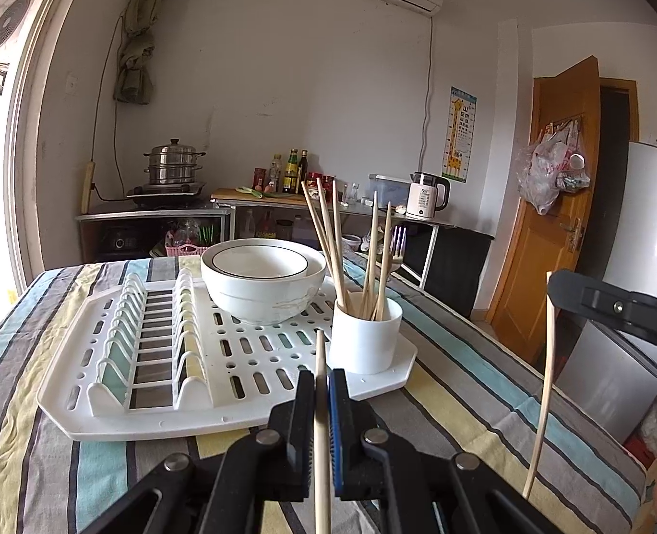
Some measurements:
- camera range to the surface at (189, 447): 17.1 cm
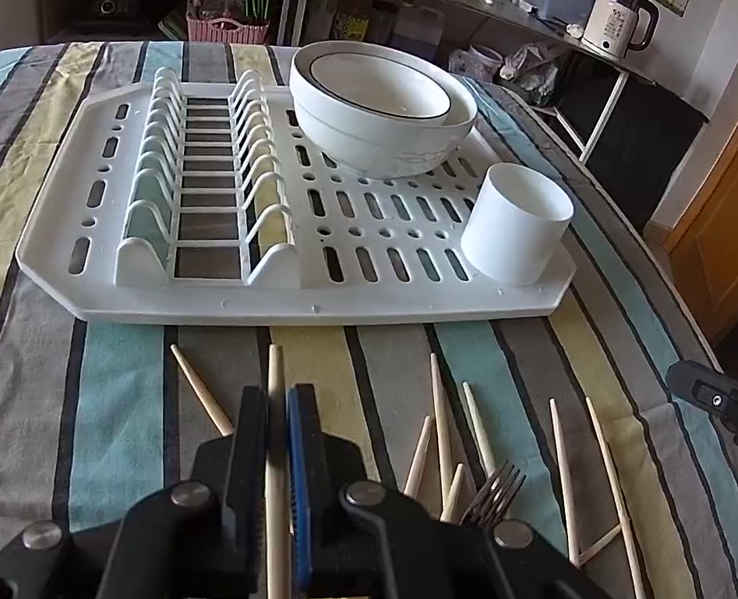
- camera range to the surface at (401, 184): 39.2 cm
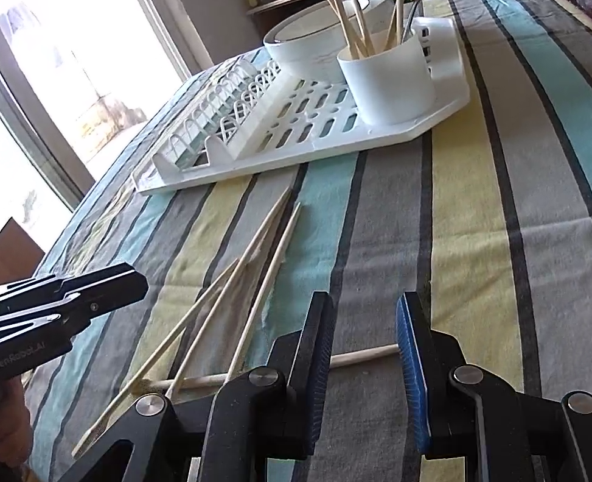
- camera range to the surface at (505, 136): 23.3 cm
